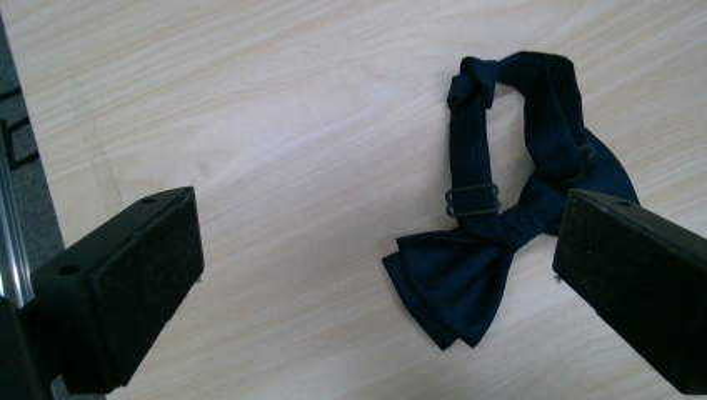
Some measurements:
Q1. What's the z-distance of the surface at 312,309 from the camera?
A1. Approximately 17.3 centimetres.

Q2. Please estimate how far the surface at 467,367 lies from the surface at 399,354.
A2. Approximately 3.1 centimetres.

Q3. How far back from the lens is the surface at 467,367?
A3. Approximately 16.4 centimetres.

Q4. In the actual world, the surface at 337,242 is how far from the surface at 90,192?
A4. Approximately 13.5 centimetres.

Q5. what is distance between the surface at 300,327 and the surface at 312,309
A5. Approximately 1.0 centimetres.

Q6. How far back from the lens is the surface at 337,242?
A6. Approximately 17.7 centimetres.

